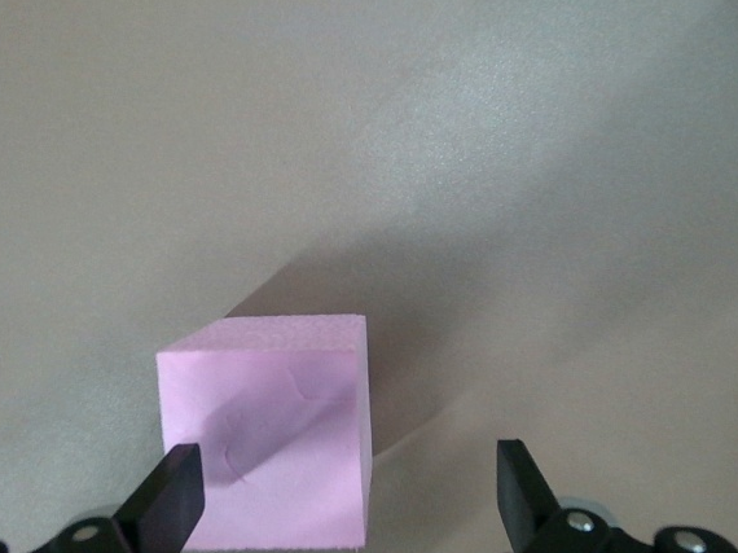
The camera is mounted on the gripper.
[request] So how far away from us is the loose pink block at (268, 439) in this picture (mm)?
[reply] 156mm
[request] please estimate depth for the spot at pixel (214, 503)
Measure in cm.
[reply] 15.9cm
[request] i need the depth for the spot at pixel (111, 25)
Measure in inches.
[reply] 7.9in
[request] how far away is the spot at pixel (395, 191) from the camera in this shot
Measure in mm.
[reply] 203mm
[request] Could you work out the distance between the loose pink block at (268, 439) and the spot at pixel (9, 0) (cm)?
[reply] 20.1cm
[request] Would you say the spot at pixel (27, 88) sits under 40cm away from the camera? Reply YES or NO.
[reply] YES
